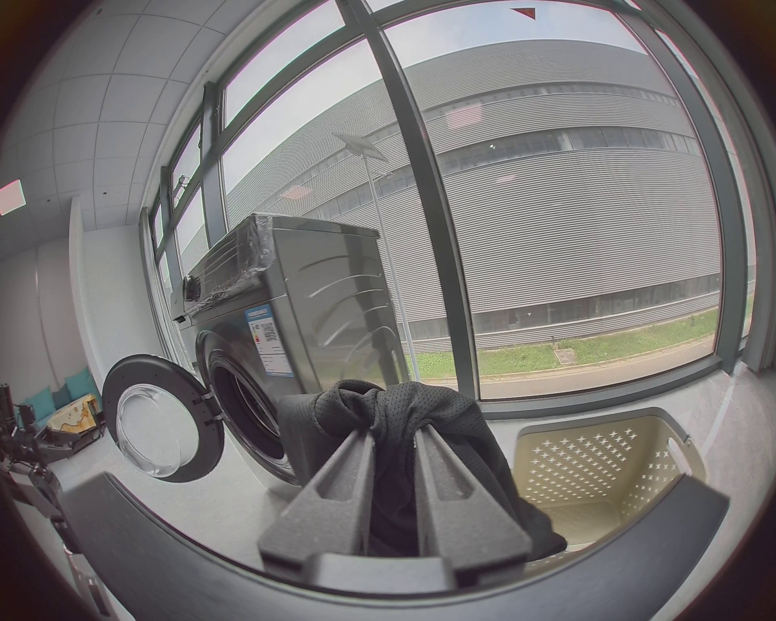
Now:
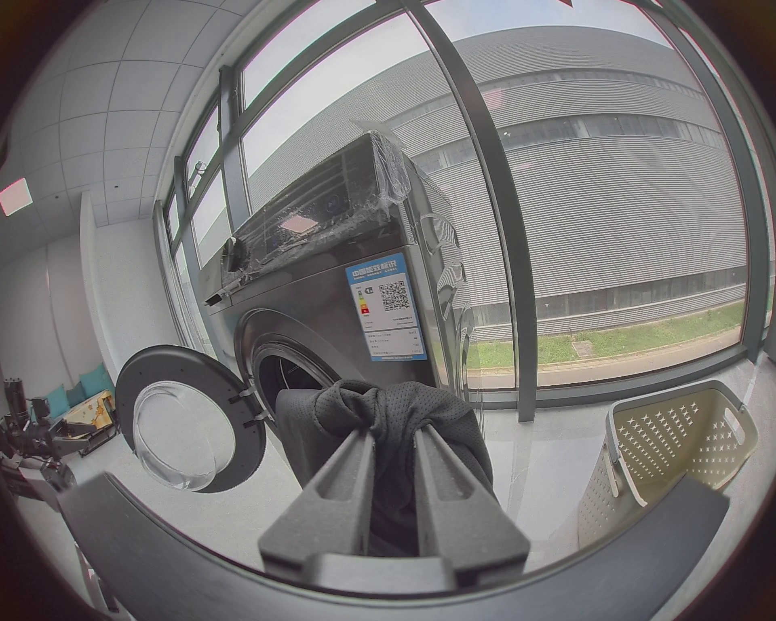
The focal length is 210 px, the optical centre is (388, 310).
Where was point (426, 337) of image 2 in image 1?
[292, 360]
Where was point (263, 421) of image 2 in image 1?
[221, 421]
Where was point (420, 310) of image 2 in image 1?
[286, 342]
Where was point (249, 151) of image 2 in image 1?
[227, 169]
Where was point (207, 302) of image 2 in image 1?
[176, 320]
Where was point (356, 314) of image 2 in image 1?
[254, 342]
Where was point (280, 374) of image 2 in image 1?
[234, 382]
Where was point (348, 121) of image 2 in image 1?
[309, 148]
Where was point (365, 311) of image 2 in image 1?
[257, 340]
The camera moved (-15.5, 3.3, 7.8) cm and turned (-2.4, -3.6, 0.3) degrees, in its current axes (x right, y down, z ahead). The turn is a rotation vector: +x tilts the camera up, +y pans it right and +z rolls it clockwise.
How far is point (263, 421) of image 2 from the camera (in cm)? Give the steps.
Match in image 1: (221, 421)
Lens distortion: too large to triangulate
Estimated depth ≈ 47.9 cm
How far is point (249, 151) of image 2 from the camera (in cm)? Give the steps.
Match in image 1: (227, 169)
Lens distortion: too large to triangulate
Estimated depth ≈ 108.7 cm
